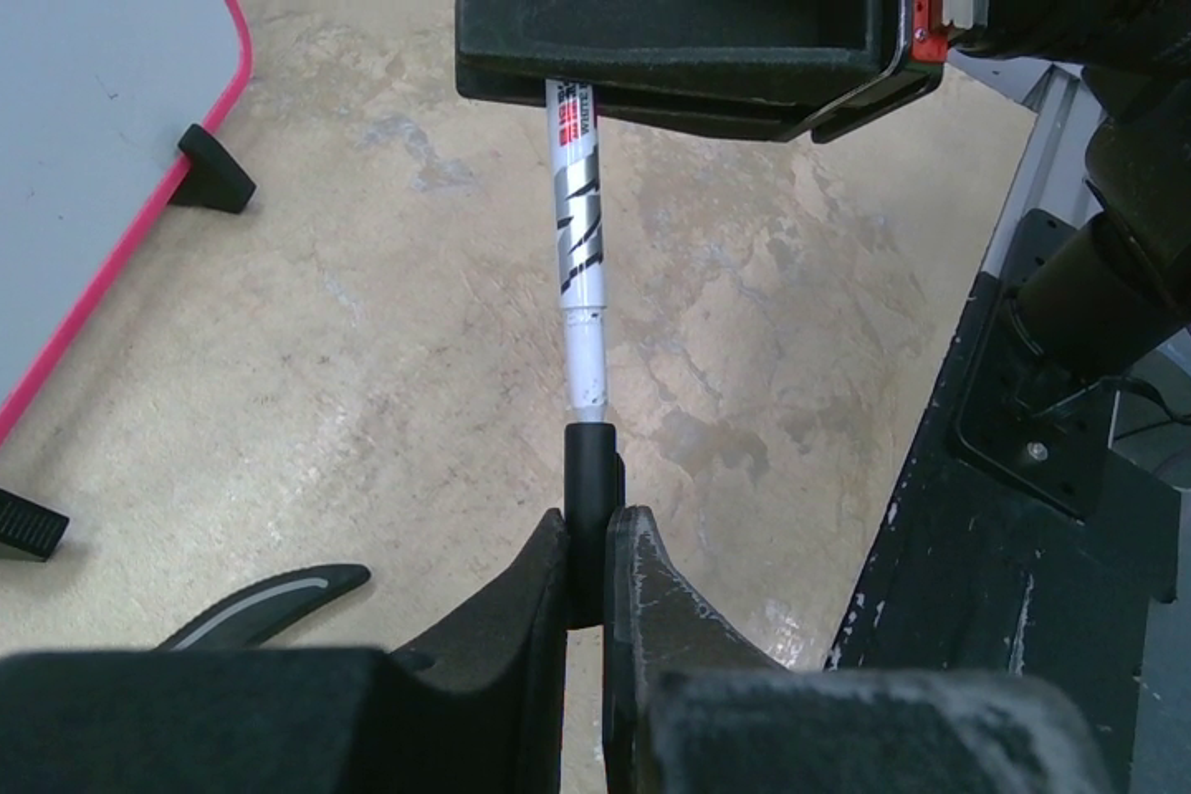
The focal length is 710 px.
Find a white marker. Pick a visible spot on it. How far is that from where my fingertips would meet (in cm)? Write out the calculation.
Where the fingertips would meet: pixel (602, 520), depth ≈ 14.8 cm
White marker: pixel (569, 95), depth ≈ 13.6 cm
Forward = object depth − fingertip depth = 13.6 − 14.8 = -1.2 cm
Right of the fingertips ≈ -0.6 cm
Down from the fingertips ≈ -8.4 cm
Distance = √(forward² + right² + down²) = √((-1.2)² + (-0.6)² + (-8.4)²) = 8.5 cm
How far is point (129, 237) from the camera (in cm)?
24.5
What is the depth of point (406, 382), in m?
0.269
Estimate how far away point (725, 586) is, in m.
0.258
